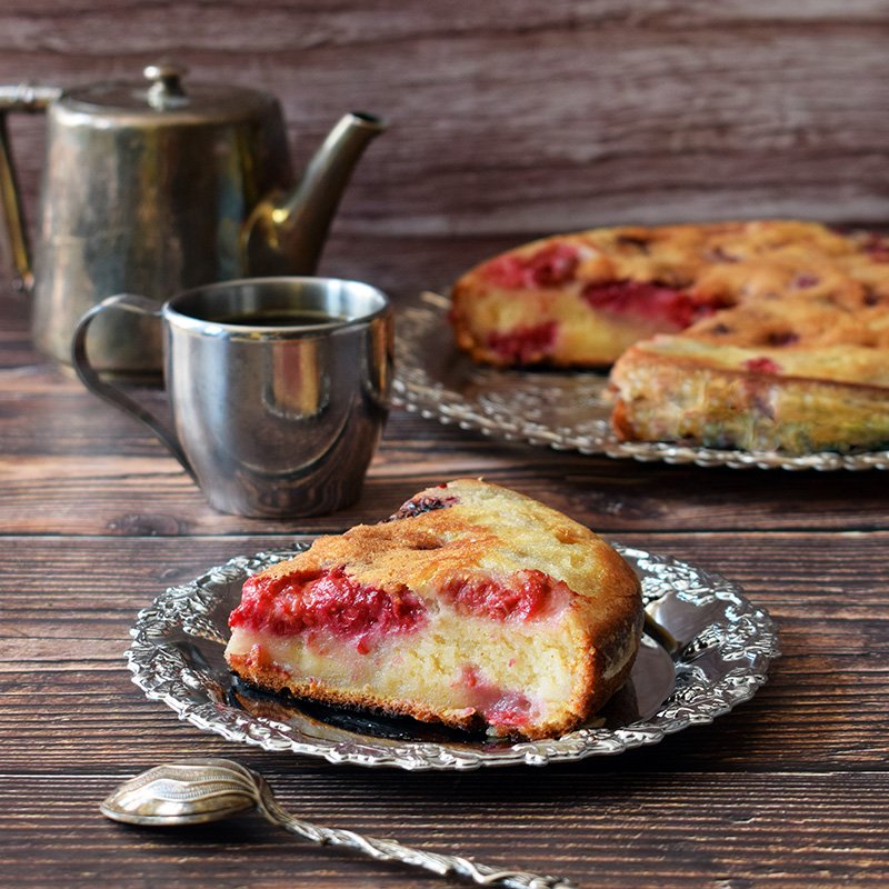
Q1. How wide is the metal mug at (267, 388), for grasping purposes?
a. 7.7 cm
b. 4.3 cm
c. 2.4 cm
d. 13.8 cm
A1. a. 7.7 cm

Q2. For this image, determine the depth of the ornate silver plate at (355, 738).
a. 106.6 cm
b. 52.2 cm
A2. b. 52.2 cm

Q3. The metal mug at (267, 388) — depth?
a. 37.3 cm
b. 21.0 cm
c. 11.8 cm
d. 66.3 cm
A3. d. 66.3 cm

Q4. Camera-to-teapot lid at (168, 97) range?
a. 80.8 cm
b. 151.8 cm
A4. a. 80.8 cm

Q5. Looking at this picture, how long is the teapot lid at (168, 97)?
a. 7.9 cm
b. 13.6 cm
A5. a. 7.9 cm

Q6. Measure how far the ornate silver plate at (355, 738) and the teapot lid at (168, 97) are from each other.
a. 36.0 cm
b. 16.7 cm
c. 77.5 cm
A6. a. 36.0 cm

